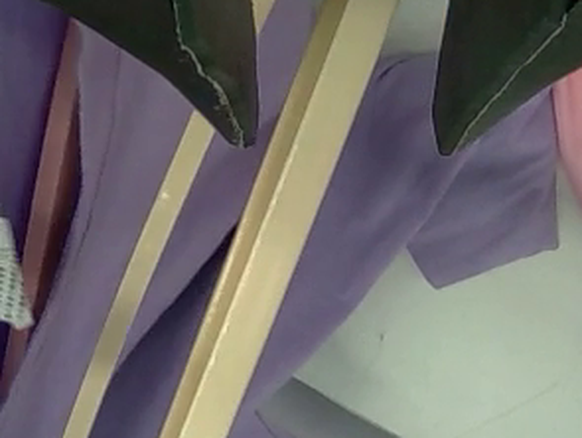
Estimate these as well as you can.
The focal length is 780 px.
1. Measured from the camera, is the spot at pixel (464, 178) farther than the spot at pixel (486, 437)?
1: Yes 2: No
2
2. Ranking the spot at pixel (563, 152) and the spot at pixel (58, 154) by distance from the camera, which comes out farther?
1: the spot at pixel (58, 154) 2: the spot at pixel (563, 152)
2
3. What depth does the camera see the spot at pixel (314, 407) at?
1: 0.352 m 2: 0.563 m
2
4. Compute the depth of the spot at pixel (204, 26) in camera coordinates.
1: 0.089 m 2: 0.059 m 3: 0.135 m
1
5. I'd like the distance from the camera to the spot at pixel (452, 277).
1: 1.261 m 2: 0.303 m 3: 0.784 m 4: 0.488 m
4
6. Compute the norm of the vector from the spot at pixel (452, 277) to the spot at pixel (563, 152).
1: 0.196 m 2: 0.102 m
2
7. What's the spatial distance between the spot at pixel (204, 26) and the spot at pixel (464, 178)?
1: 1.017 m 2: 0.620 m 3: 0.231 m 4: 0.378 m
4
